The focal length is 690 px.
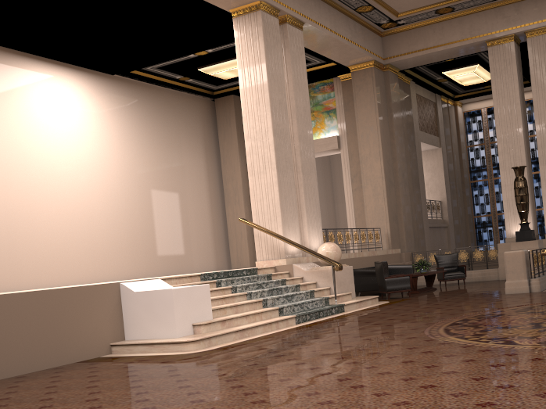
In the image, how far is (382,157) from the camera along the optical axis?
19.1 metres

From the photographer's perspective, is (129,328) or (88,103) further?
(88,103)

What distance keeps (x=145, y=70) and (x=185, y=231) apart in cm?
463

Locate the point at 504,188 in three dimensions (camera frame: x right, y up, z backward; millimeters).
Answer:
(6131, 424, -17995)

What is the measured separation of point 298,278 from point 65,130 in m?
7.24

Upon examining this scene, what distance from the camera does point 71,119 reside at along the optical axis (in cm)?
1733

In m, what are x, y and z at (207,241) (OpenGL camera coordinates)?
(-1.98, -1.13, -21.21)

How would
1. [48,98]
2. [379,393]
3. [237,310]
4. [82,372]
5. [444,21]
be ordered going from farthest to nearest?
[444,21] → [48,98] → [237,310] → [82,372] → [379,393]

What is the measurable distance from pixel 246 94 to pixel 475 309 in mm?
6792

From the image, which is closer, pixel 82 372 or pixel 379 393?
pixel 379 393

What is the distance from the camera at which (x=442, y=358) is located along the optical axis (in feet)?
20.0

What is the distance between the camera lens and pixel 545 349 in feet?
19.8

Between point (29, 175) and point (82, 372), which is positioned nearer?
point (82, 372)

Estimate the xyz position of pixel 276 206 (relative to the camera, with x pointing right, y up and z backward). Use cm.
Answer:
(8, -4, -1415)

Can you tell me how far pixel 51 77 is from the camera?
17.0 meters

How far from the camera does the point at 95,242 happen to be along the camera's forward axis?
17403 mm

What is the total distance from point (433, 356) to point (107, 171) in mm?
13352

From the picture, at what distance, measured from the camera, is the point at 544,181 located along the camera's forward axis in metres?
17.4

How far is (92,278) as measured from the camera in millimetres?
17131

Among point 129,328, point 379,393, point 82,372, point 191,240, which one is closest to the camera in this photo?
point 379,393

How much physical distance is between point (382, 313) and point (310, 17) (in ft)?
25.3

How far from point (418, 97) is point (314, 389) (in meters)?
18.5

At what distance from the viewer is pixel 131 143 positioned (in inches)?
747
